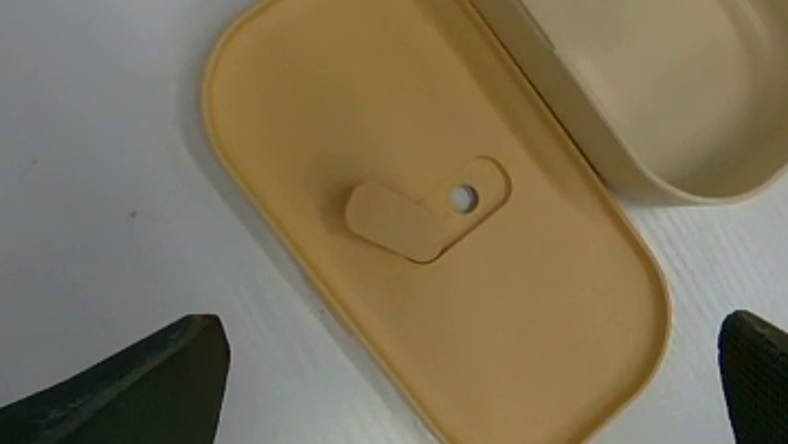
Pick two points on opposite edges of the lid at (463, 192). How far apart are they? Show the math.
Real size ≈ 10.0 cm
Edge pixels: (325, 295), (556, 124)
Apparent size = √((556 - 325)² + (295 - 124)²) = 287 px
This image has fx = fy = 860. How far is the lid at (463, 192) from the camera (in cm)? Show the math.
Distance from the camera = focal length × real size / apparent size = 860 × 10.0 / 287 = 30.0 cm
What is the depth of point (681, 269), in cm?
32.5
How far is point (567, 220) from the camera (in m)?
0.307
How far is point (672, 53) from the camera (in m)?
0.324
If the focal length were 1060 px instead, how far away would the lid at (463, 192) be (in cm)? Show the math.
Distance from the camera = focal length × real size / apparent size = 1060 × 10.0 / 287 = 36.9 cm
